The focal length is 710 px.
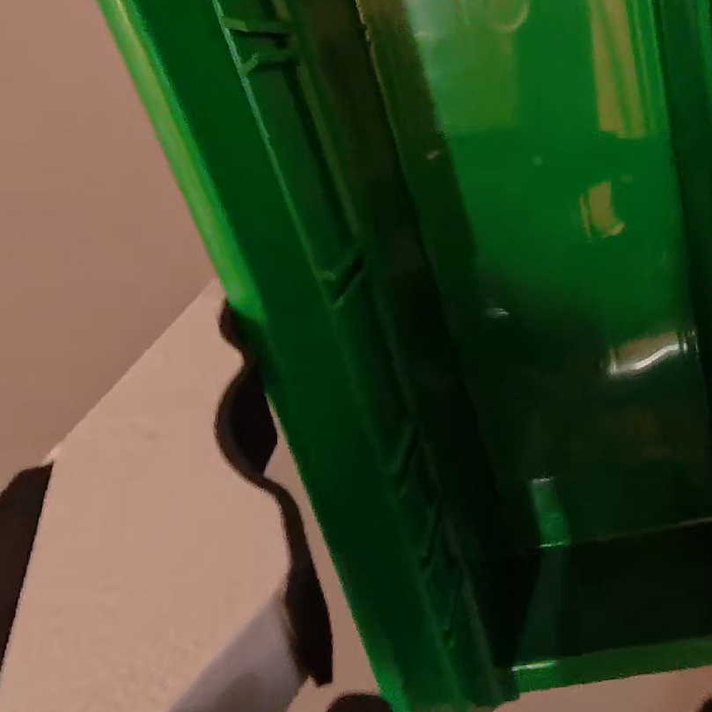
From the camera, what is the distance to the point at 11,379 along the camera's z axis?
35.1 centimetres

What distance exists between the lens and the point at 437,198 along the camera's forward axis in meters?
0.19

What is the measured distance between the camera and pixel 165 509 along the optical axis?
0.290 feet

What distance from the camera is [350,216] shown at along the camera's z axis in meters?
0.16

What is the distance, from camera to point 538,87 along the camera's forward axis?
0.569 ft
